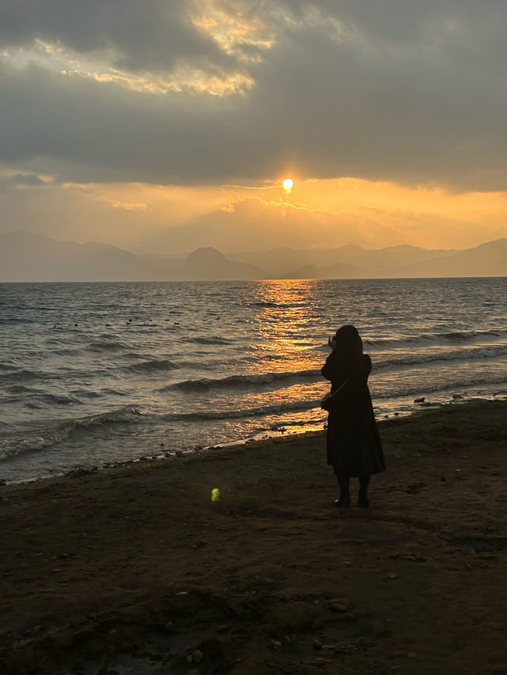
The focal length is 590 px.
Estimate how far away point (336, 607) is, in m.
4.527
